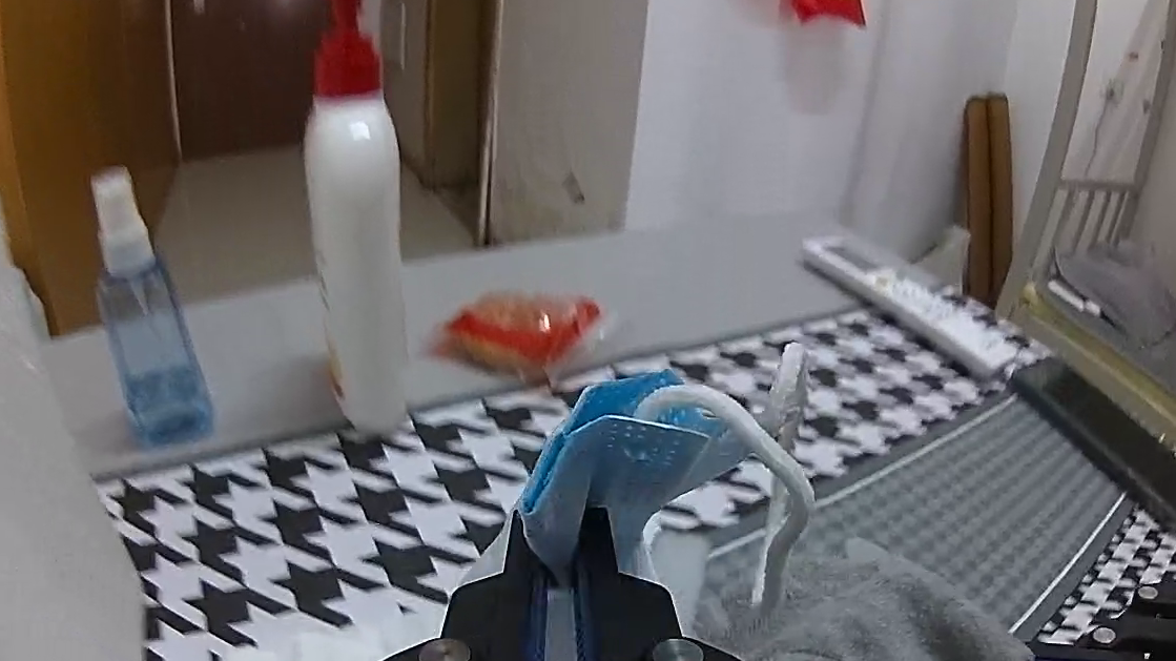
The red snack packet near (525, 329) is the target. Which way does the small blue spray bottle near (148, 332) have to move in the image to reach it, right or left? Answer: right
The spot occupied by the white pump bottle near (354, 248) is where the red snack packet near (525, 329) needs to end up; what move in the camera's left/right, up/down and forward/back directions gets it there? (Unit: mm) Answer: 62 millimetres left / 27 millimetres up / 94 millimetres back
